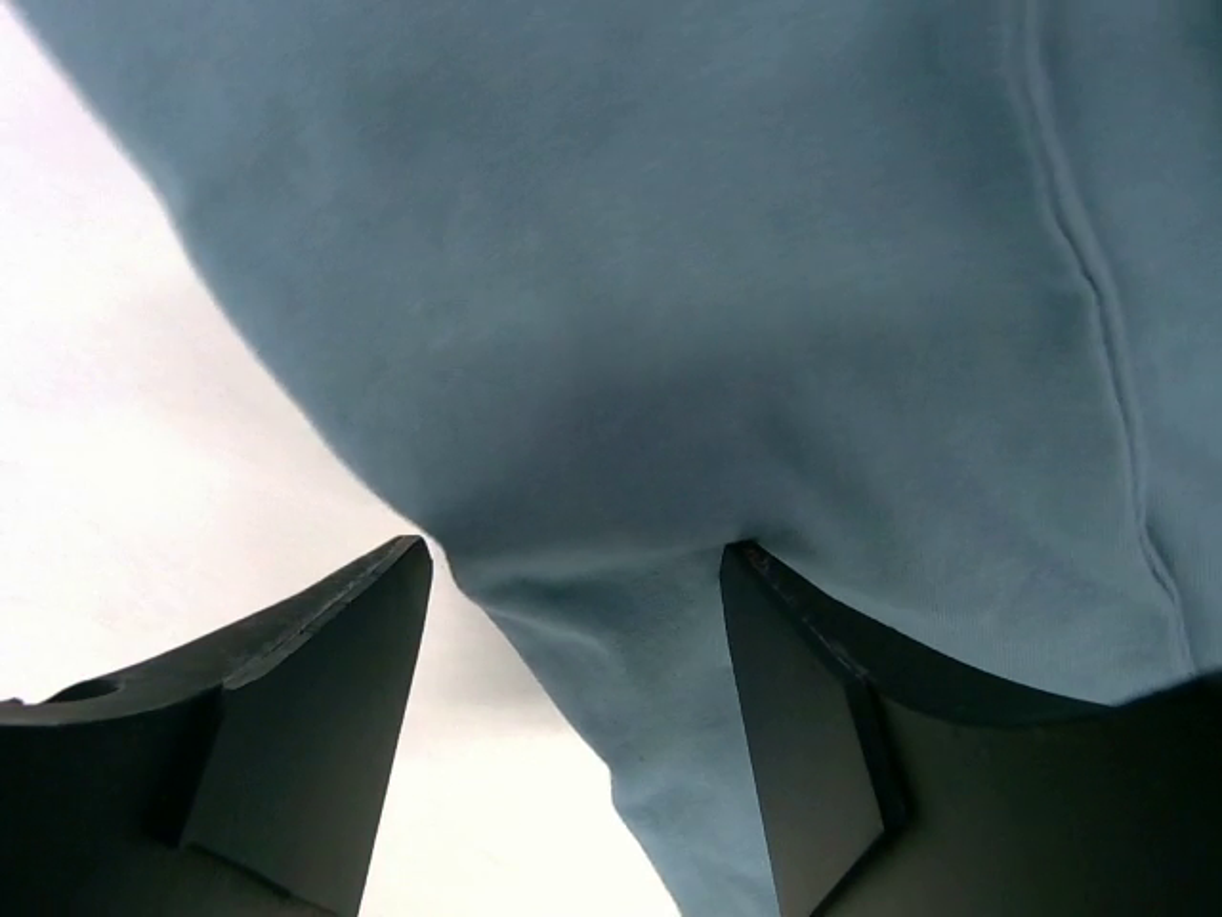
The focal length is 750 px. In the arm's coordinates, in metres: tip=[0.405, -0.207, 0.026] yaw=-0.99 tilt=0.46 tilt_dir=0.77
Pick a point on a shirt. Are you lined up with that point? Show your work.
Shirt: pixel (440, 325)
Going straight down, the gripper lands at: (577, 550)
Gap right in the picture: about -0.024 m
Gap up in the picture: about 0.046 m
Picture right, in the arm's axes = (cos(yaw), sin(yaw)) = (cos(-0.99), sin(-0.99)) = (0.549, -0.836)
Picture up, in the arm's axes = (-sin(yaw), cos(yaw)) = (0.836, 0.549)
Move = gap right * picture right + gap up * picture up = -0.024 * (0.549, -0.836) + 0.046 * (0.836, 0.549) = (0.025, 0.045) m
Goal = tip + move = (0.405, -0.207) + (0.025, 0.045) = (0.430, -0.162) m
Length of the move = sqrt(0.025^2 + 0.045^2) = 0.051 m
Lined up (within 0.02 m)? 0.051 >= 0.02, so no
